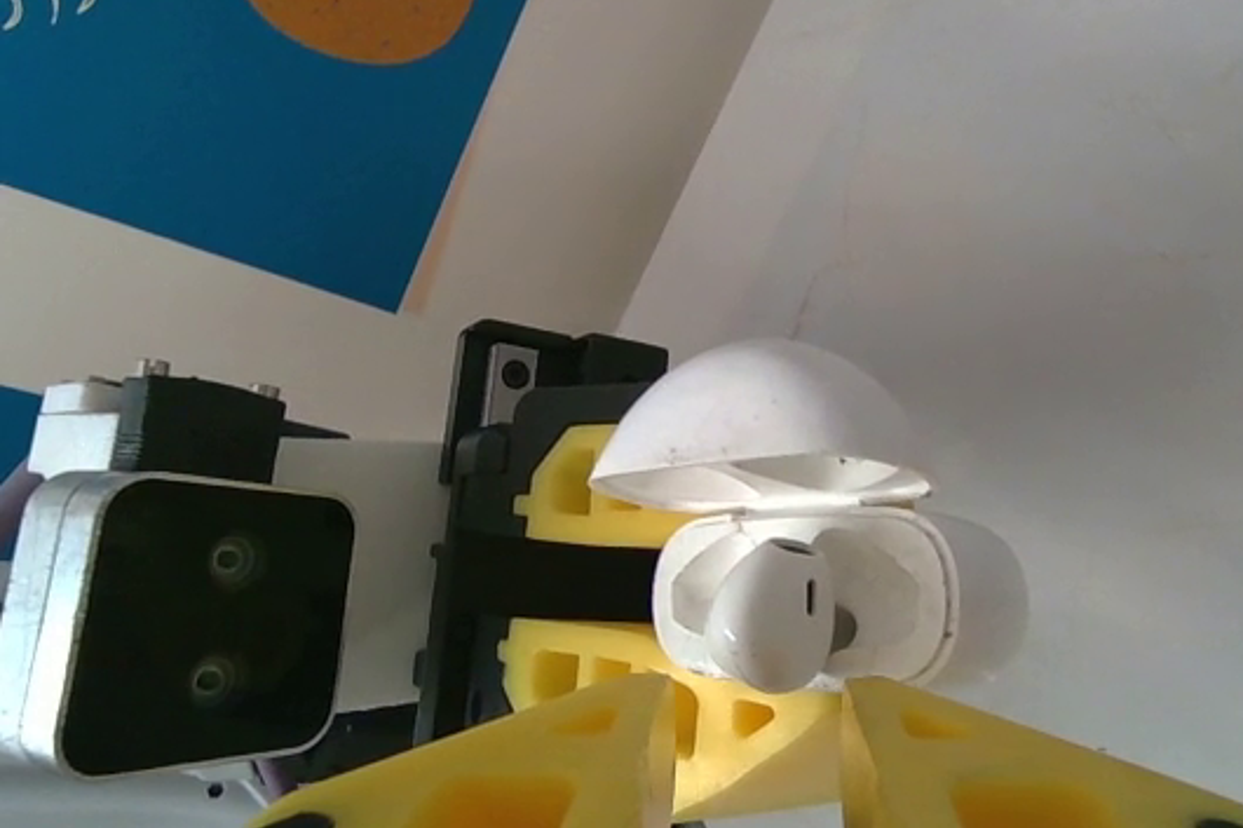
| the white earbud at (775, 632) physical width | 1.6 cm. |
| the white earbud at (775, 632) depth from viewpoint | 9.6 cm. |
